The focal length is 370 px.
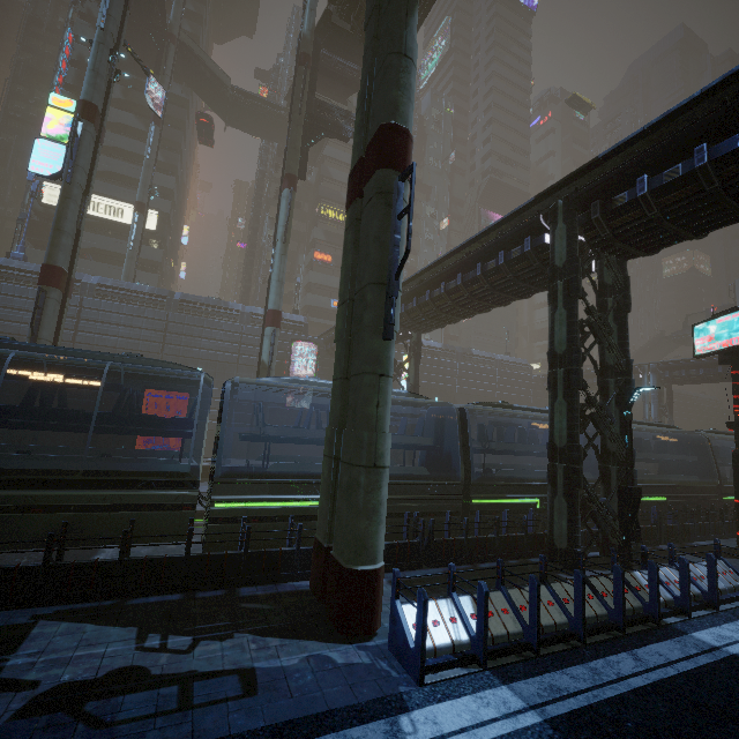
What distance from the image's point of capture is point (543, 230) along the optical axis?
1353 cm

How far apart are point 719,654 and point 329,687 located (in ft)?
24.6

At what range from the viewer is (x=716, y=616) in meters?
8.66

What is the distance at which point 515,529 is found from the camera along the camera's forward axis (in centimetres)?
1361

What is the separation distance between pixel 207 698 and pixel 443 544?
7053 millimetres

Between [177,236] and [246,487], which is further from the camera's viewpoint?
[177,236]

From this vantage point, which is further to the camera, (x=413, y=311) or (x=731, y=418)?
(x=731, y=418)

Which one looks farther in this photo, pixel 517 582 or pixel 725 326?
pixel 725 326

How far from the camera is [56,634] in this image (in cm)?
604

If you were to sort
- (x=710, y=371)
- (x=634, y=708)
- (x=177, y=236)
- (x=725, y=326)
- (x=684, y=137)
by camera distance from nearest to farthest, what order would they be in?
(x=634, y=708)
(x=684, y=137)
(x=725, y=326)
(x=710, y=371)
(x=177, y=236)

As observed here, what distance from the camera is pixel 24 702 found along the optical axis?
4637 mm

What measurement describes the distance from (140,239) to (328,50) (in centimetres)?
2271

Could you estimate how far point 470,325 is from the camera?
59.5 meters

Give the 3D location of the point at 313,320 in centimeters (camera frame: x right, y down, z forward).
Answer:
(-705, -618, 4653)

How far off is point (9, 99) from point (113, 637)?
296 feet

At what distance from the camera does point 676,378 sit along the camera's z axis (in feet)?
115

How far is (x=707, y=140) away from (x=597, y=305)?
570 centimetres

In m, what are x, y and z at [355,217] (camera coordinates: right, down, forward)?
(-0.35, -3.64, 8.85)

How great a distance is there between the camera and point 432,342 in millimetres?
43250

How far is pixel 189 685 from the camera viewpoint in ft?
16.9

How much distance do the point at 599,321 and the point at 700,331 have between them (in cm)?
766

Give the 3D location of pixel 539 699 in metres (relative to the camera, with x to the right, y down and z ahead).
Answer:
(2.50, 4.84, 5.43)

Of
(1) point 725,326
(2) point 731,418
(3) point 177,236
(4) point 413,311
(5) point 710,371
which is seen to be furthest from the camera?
(2) point 731,418
